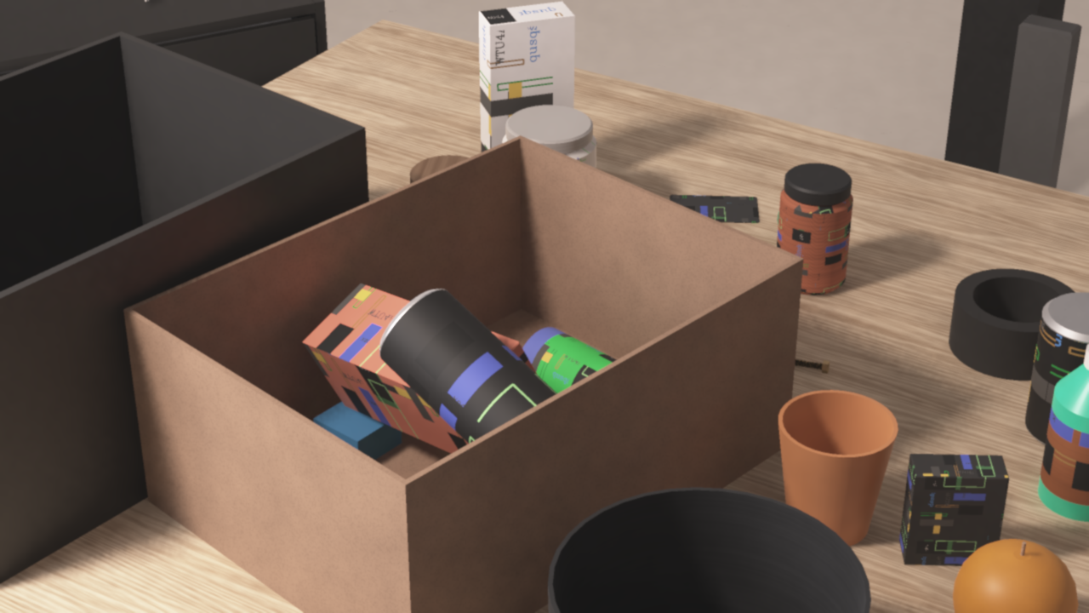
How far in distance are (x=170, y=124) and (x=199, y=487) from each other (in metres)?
0.413

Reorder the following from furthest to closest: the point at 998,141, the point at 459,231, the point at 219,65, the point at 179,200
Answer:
the point at 998,141
the point at 219,65
the point at 179,200
the point at 459,231

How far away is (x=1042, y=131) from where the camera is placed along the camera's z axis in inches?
111.70

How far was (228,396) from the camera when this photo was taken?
1291 millimetres

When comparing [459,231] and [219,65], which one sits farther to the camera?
[219,65]

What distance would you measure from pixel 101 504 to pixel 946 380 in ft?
2.278

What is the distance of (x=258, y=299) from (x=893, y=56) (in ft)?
8.437

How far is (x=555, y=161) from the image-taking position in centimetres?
157.1

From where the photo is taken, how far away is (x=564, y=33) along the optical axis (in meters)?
1.792

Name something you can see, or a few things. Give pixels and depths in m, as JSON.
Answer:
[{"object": "bolt", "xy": [814, 365], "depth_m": 1.595}]

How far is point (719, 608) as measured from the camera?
1.307 m

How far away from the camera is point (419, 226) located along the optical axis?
1.542 m

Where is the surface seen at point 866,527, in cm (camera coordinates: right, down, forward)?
(23.7, 16.3, 139.6)

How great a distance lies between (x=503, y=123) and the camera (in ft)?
5.969

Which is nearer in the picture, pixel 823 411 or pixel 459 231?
pixel 823 411

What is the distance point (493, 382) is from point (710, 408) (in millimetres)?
209

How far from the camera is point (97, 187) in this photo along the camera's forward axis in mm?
1691

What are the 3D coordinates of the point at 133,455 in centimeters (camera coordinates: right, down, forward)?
(-30.7, 11.1, 141.6)
